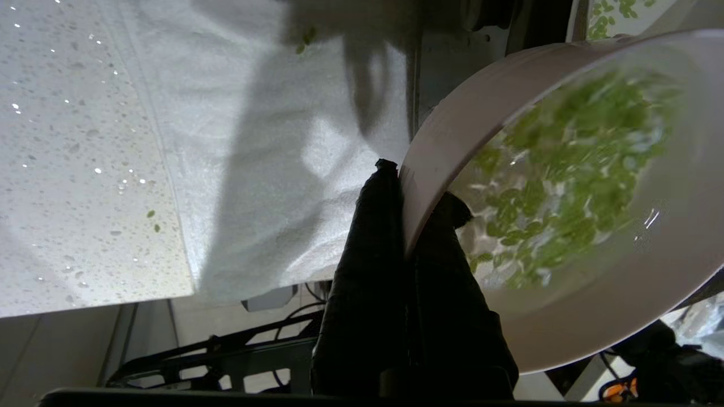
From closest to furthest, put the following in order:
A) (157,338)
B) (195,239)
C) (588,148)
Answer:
(588,148)
(195,239)
(157,338)

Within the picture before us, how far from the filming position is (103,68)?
259mm

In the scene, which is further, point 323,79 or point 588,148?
point 323,79

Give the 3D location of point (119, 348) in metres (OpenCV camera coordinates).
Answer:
(-0.736, 0.419, 1.099)

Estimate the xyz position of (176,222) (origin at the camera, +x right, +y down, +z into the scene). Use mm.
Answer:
(-174, 13, 340)

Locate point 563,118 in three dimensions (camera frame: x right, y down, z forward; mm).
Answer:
(71, -32, 132)

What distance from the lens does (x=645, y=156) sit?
144 mm

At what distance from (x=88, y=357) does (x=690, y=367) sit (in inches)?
49.62

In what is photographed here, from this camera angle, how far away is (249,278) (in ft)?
1.28

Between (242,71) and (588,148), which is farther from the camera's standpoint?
(242,71)

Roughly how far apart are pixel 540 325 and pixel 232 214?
10.92 inches

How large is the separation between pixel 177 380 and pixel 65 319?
693mm

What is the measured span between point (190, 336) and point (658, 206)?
1784 mm

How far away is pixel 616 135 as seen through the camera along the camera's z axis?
0.458 feet

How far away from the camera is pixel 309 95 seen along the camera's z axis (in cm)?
31.2

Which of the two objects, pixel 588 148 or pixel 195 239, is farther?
pixel 195 239

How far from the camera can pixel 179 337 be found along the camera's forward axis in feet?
5.23

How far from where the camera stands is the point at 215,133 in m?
0.30

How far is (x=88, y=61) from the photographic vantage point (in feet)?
0.83

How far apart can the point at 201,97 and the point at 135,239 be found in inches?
5.95

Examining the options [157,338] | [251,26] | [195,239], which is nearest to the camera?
[251,26]

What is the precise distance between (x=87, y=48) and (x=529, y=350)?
0.32 meters

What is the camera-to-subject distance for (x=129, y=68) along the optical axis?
263 millimetres
